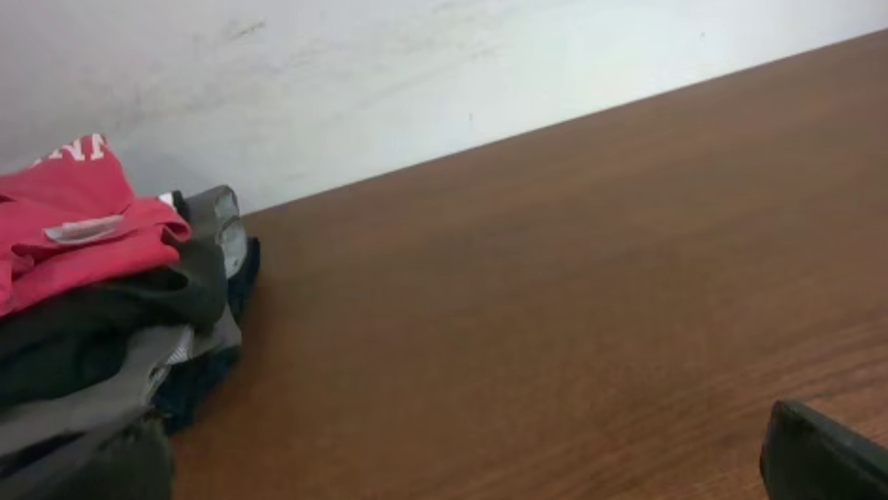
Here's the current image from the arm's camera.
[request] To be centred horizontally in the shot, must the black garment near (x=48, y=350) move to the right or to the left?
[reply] right
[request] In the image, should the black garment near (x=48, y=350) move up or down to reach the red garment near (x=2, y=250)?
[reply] up
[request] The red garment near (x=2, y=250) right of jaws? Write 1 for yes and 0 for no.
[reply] 0
